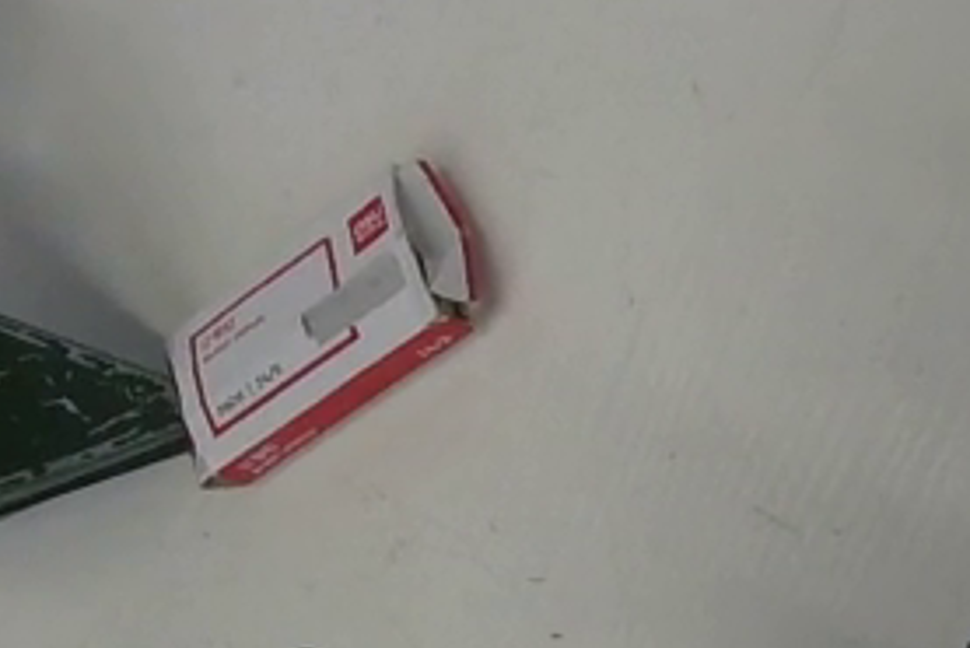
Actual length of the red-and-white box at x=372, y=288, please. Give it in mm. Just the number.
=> 75
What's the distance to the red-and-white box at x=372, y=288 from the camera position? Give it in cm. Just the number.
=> 27.4
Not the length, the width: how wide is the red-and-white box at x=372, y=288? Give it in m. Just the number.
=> 0.036
